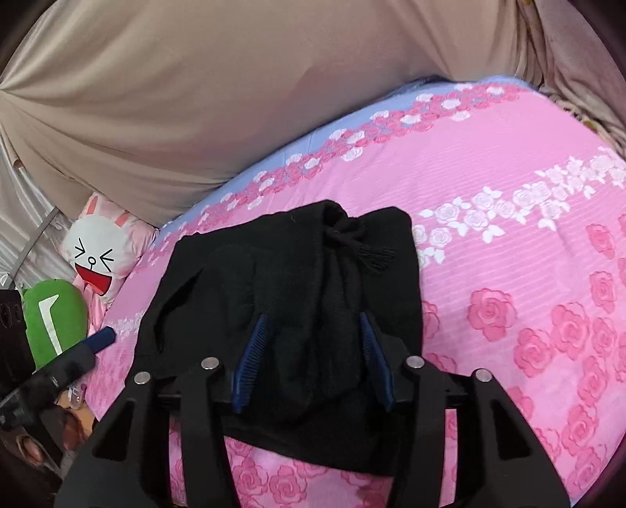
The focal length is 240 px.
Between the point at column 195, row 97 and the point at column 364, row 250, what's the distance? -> 46.2 cm
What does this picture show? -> A black two-fingered gripper reaches toward a piece of black clothing lying on a pink, rose-patterned sheet, with a beige cloth draped behind it and plush items at the left.
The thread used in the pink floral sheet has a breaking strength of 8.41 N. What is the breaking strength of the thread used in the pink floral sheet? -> The thread's breaking strength is 8.41 N.
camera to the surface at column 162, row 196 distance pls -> 64.9 cm
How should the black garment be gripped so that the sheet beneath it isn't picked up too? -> Pinch only the black fabric and lift gently
